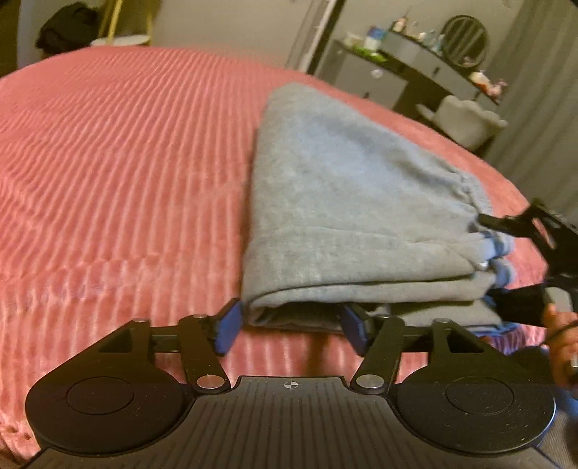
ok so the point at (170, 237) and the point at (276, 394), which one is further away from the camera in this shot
the point at (170, 237)
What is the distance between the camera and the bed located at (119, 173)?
185 millimeters
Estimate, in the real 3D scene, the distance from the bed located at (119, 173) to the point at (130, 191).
26 millimeters
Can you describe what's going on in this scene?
A piece of cloth lies on a wide reddish covered surface that looks like a bed, with black gripper parts reaching in from the bottom and the right. Furniture with a mirror and small items stands in the background.
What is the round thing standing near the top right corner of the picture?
It looks like a small round mirror standing on a piece of furniture.
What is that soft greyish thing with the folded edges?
It is a folded piece of grey fabric, possibly a garment or a towel.
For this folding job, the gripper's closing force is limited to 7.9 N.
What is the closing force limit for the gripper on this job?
The gripper's closing force is limited to 7.9 N.
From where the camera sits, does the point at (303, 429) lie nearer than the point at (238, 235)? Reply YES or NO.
YES
